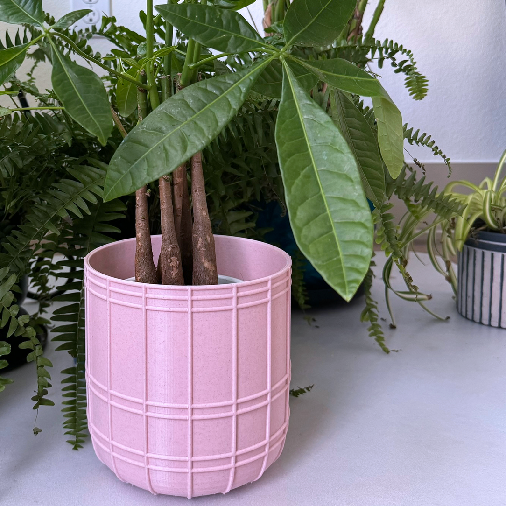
Does the pink planter @ (188, 369) lie farther from the camera than the green palmate leaf @ (322, 190)? (Y/N)
Y
Does the surface at (208, 122) lie farther from the camera than the surface at (230, 217)? (Y/N)
N
Does the surface at (393, 384) lie farther from the camera than the surface at (311, 288)? (Y/N)
N
Measure how far the green palmate leaf @ (322, 190) and the pink planter @ (188, 369) are from each other. Give it in centimeters. Reply in plain English.
Around 19.5 cm.
distance the surface at (393, 384) and the surface at (311, 288)
Give it in centimeters. Reply in plain English.
About 22.1 cm apart.
Not the pixel distance, the real one: how far is the surface at (230, 217) from the surface at (208, 122)? Give it in centimeters. Reply in plain English.
That's roughly 31.4 cm.
